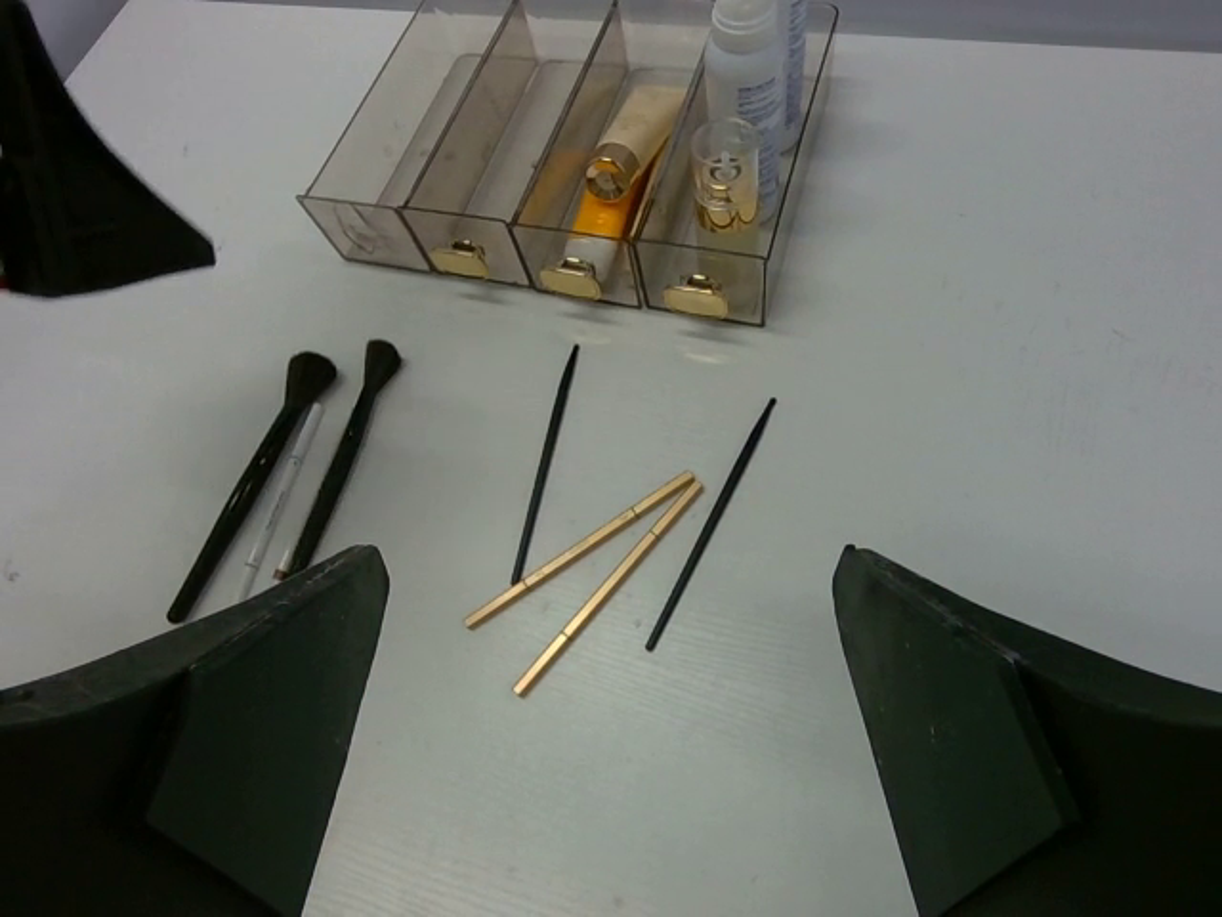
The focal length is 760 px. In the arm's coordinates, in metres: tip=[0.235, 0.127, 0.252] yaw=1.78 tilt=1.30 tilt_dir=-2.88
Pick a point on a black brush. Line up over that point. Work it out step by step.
Black brush: at (312, 373)
Where the gripper would land: (696, 711)
Offset right in the picture ≈ -0.246 m
Offset up in the picture ≈ 0.218 m
Picture right, in the arm's axes = (cos(yaw), sin(yaw)) = (cos(1.78), sin(1.78)) = (-0.208, 0.978)
Picture up, in the arm's axes = (-sin(yaw), cos(yaw)) = (-0.978, -0.208)
Move = offset right × picture right + offset up × picture up = -0.246 × (-0.208, 0.978) + 0.218 × (-0.978, -0.208) = (-0.162, -0.286) m
Target = tip + move = (0.235, 0.127) + (-0.162, -0.286) = (0.073, -0.159) m
Length of the move = √((-0.162)² + (-0.286)²) = 0.329 m
Lined up already (within 0.02 m)? 0.329 ≥ 0.02, so no
